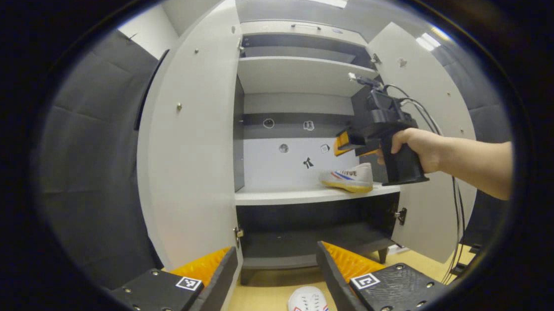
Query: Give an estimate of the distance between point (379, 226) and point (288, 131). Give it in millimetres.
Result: around 568 mm
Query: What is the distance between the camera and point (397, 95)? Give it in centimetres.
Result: around 36.4 cm
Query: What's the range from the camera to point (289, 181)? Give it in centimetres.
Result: around 64.0 cm
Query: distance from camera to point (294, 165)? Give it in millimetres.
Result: around 645 mm
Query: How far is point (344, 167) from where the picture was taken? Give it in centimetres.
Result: around 66.3 cm
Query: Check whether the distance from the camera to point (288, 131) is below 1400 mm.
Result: yep
